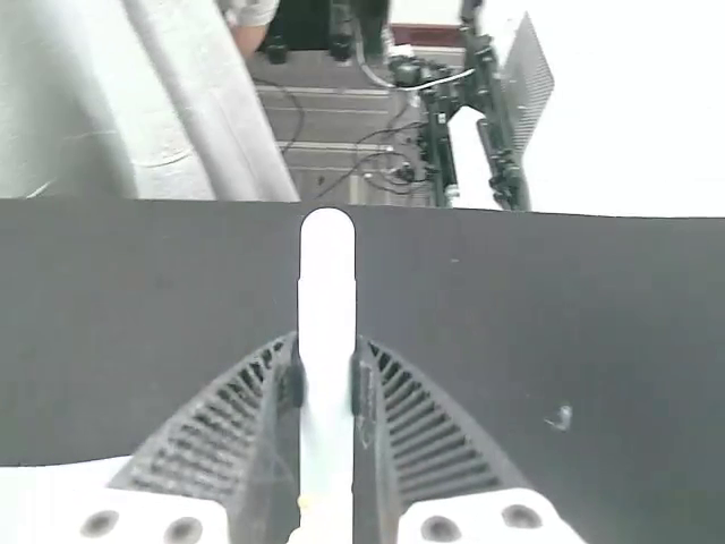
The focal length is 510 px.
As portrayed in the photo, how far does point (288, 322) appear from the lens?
0.364m

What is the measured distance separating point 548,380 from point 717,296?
0.497ft

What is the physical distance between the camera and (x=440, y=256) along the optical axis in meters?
0.392

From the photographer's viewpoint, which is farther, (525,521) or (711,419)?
(711,419)

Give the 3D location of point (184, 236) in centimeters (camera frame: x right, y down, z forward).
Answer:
(-13.2, -2.5, 39.6)

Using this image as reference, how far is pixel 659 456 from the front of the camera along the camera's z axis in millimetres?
324

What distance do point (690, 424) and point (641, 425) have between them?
33mm

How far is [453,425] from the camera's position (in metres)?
0.096

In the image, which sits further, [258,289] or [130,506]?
[258,289]

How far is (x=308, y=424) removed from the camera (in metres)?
0.136

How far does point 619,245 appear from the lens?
15.76 inches

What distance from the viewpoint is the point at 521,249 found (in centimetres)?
39.7

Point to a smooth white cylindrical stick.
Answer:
[325,261]

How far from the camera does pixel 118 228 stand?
398 millimetres

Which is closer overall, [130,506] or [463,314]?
[130,506]

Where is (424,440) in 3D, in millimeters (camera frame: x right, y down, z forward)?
(13, 31, 94)

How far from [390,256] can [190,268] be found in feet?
0.491

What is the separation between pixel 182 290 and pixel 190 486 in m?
0.306
